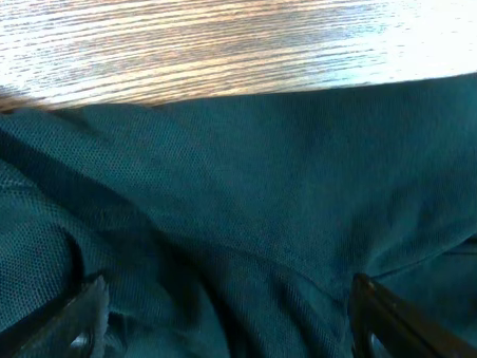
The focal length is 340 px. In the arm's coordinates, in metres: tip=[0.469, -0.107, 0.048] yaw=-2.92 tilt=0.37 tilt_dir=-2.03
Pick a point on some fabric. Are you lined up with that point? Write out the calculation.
Fabric: pixel (229, 200)
Where the gripper would land: (202, 232)
Error right in the picture ≈ 0.011 m
Error up in the picture ≈ 0.013 m
Picture right, in the arm's axes = (cos(yaw), sin(yaw)) = (cos(-2.92), sin(-2.92)) = (-0.976, -0.220)
Picture up, in the arm's axes = (-sin(yaw), cos(yaw)) = (0.220, -0.976)
Move = error right × picture right + error up × picture up = 0.011 × (-0.976, -0.220) + 0.013 × (0.220, -0.976) = (-0.008, -0.015) m
New position = tip + move = (0.469, -0.107) + (-0.008, -0.015) = (0.461, -0.122) m
Length of the move = √((-0.008)² + (-0.015)²) = 0.017 m
Lined up (within 0.02 m)? 0.017 < 0.02, so yes
